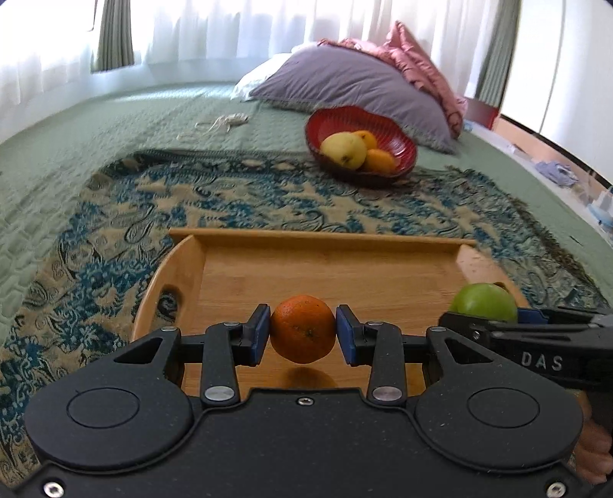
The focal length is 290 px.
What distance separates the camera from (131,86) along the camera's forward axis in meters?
1.26

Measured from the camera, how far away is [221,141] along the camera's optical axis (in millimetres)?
581

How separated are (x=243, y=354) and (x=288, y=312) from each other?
4.8 centimetres

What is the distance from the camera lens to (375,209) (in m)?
0.41

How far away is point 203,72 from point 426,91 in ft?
3.82

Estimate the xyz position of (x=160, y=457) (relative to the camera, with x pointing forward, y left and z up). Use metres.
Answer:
(0.037, 0.027, -0.041)

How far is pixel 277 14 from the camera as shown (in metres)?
1.13

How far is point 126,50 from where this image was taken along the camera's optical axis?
102.5 cm

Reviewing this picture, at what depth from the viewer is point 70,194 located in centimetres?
35.8

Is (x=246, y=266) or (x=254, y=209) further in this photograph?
(x=254, y=209)

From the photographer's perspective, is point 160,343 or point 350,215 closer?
point 160,343

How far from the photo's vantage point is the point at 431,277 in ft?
0.98

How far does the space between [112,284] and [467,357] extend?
0.29 m

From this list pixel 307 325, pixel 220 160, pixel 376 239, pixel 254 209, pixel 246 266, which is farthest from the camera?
pixel 220 160

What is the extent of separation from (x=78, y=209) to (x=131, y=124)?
0.49m

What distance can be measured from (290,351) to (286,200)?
281mm

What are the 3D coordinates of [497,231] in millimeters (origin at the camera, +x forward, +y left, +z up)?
(417, -336, 16)

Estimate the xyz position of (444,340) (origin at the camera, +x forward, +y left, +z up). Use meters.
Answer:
(0.086, -0.048, -0.034)

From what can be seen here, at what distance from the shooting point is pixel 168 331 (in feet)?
0.29

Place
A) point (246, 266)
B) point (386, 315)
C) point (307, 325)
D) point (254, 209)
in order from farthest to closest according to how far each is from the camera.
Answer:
point (254, 209)
point (246, 266)
point (386, 315)
point (307, 325)

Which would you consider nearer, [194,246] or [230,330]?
[230,330]

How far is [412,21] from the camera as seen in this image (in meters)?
1.16

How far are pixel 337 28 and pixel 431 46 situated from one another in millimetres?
569
